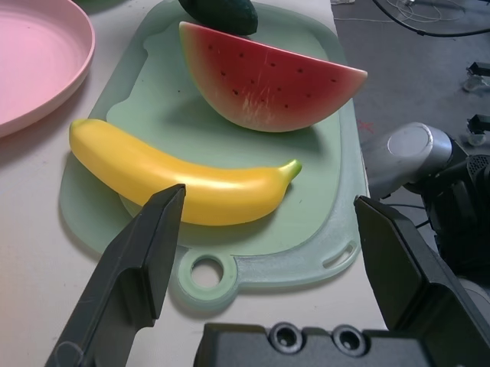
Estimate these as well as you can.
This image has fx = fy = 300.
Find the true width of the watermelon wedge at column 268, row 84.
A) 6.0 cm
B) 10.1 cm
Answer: A
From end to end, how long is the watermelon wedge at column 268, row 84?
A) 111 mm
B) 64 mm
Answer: A
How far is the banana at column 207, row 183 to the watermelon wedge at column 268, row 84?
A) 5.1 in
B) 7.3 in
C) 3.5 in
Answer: C
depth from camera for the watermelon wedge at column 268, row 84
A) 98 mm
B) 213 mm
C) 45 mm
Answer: B
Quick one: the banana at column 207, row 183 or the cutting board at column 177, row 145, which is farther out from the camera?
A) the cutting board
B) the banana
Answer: A
